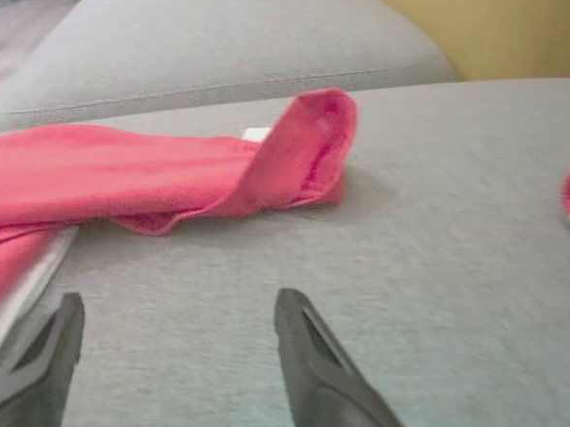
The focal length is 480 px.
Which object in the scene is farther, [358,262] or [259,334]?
[358,262]

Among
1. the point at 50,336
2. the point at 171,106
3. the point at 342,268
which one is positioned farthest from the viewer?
the point at 171,106

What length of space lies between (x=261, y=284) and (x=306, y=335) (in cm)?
9.8

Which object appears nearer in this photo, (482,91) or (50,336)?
(50,336)

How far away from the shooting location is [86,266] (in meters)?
0.196

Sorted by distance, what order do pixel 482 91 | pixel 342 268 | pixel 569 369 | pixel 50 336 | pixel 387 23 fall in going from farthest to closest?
pixel 387 23, pixel 482 91, pixel 342 268, pixel 569 369, pixel 50 336

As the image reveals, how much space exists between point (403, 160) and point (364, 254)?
88mm

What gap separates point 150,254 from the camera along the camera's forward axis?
0.669ft

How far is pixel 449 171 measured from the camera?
271 millimetres

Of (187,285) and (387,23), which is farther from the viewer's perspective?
(387,23)

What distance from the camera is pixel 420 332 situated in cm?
17.7

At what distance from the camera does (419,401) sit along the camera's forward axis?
0.508 ft

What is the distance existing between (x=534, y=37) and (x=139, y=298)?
49.8 cm

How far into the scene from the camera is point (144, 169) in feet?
0.744

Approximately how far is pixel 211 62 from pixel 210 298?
42.6 cm

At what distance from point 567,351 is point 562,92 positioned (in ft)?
0.877

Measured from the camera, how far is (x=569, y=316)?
0.188m

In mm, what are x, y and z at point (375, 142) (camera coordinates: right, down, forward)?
(50, -40, 300)

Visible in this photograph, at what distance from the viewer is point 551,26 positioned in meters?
0.522

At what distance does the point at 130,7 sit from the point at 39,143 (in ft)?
1.947

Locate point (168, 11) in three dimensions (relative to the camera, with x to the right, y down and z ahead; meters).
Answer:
(-0.170, -0.295, 0.704)

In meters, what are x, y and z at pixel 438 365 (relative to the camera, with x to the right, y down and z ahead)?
(0.050, 0.051, 0.166)

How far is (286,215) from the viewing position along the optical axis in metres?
0.230
